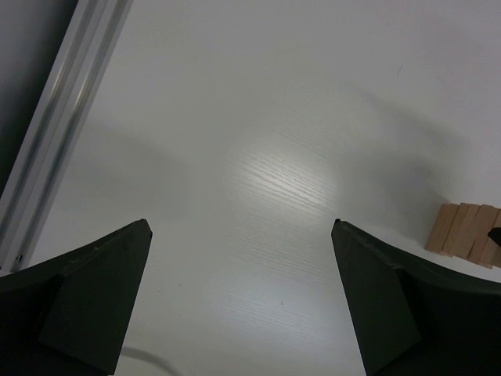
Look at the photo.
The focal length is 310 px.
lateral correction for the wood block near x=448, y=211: right
